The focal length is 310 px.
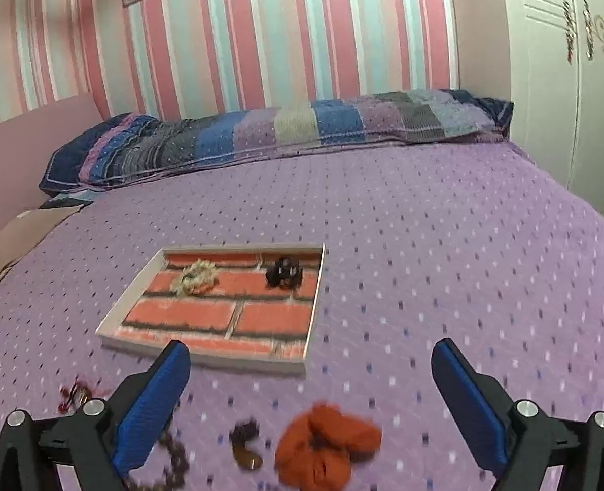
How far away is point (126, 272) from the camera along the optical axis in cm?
58.8

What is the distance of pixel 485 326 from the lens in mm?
350

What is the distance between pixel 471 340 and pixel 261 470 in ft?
0.938

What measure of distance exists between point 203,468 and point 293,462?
10.4 centimetres

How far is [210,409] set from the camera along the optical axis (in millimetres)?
309

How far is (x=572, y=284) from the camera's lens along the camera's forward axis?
1.213ft

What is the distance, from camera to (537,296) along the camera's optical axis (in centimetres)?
36.8

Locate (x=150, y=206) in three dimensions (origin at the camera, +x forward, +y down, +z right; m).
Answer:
(0.906, -0.127, -0.477)

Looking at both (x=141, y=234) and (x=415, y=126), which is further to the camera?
(x=415, y=126)

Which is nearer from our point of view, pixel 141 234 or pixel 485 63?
pixel 141 234

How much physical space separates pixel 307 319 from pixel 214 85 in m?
1.610

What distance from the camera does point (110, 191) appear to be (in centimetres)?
116.3

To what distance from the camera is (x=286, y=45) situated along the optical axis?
4.718 feet

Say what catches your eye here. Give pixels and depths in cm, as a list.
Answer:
- orange scrunchie (326,447): 23.1 cm

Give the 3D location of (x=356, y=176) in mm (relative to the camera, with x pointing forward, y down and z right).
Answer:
(865, -195, 153)

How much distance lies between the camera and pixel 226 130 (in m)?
1.148

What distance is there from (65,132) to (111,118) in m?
0.308

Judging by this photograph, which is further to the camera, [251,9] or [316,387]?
[251,9]
